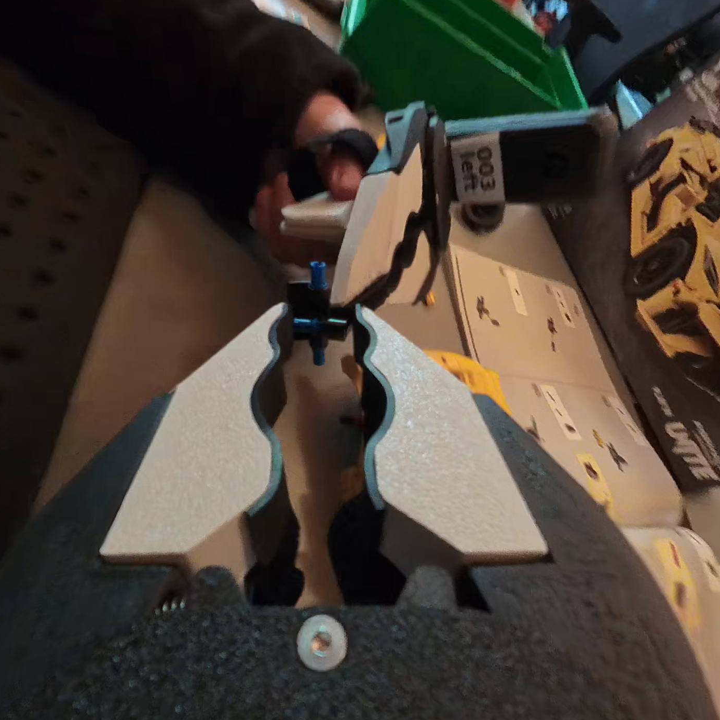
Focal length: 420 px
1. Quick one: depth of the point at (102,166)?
Approximately 23.8 centimetres.
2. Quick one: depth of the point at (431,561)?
Approximately 6.7 centimetres.
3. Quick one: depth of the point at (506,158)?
Approximately 23.7 centimetres.
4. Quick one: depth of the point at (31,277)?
Approximately 19.0 centimetres.
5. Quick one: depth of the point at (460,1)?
Approximately 55.2 centimetres.
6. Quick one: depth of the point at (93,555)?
Approximately 6.0 centimetres.
